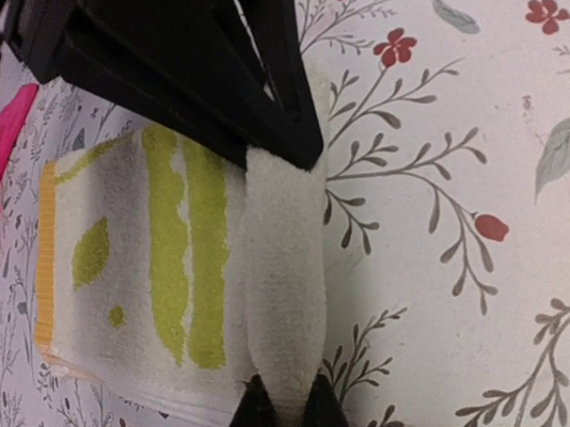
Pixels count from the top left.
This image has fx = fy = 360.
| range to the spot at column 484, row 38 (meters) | 0.109 |
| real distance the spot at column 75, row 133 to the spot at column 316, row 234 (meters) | 0.245 |
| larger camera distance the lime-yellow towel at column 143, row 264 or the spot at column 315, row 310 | lime-yellow towel at column 143, row 264 |
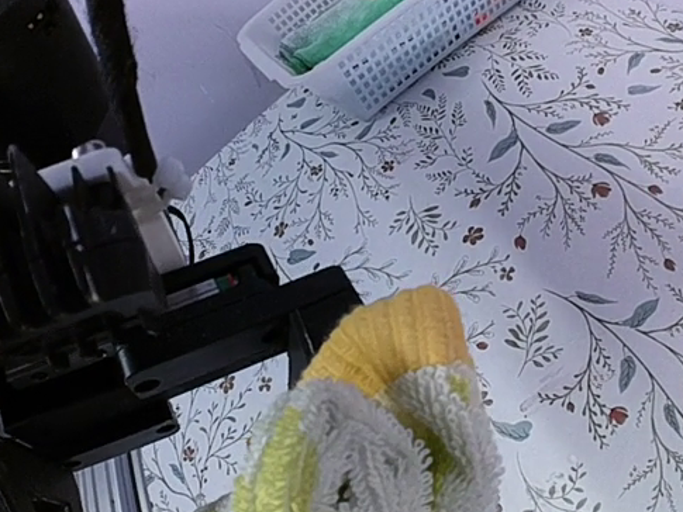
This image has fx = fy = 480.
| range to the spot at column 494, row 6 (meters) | 0.456 |
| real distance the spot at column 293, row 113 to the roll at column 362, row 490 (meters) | 0.575 |
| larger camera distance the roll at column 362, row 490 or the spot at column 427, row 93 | spot at column 427, row 93 |
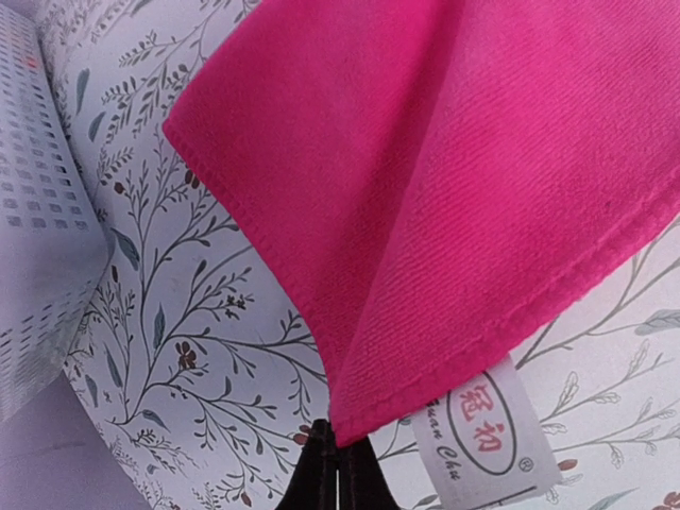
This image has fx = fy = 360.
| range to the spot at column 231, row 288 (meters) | 0.145 |
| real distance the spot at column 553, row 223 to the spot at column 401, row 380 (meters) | 0.056 |
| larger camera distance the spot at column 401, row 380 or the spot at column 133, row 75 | spot at column 133, row 75 |
